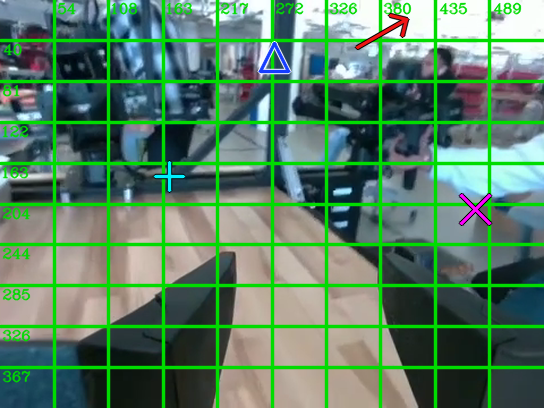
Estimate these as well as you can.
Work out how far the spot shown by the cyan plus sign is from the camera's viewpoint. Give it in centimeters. 76.7 centimeters.
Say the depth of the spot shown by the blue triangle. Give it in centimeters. 75.1 centimeters.
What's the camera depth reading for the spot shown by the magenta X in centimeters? 337.2 centimeters.
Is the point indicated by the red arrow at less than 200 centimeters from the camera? No.
